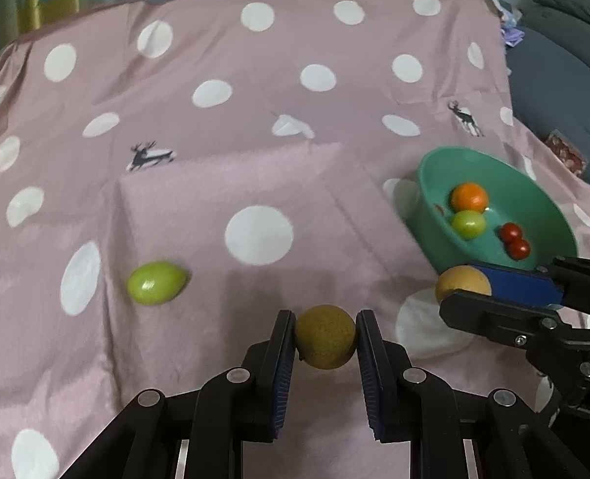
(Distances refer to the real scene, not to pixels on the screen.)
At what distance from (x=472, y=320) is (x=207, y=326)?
7.74 inches

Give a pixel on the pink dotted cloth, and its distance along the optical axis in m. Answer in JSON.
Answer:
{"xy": [242, 161], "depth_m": 0.328}

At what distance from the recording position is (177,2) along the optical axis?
397 millimetres

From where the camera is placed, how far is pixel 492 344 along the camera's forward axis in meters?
0.209

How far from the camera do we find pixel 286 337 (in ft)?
0.333

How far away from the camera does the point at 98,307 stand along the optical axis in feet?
0.659

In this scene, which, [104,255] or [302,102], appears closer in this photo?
[104,255]

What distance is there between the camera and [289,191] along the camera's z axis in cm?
32.9

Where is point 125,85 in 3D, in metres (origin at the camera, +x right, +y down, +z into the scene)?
(-0.311, -0.272, 0.426)

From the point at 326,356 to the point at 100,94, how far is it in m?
0.563

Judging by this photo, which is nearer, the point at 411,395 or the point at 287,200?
the point at 411,395

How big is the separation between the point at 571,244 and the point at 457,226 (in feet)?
0.465

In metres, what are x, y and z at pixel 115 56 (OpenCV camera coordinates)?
(-0.327, -0.319, 0.390)

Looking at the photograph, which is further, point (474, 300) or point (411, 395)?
point (474, 300)

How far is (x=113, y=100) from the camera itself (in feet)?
1.401

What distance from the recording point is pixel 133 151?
0.365 metres

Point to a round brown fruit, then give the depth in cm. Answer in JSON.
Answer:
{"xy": [324, 336], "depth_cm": 10.3}

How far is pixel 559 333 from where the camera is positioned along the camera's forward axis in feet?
0.241

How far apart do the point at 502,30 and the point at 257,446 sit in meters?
1.020

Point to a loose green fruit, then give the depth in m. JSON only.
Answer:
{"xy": [156, 283], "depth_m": 0.222}

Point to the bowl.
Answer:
[431,181]
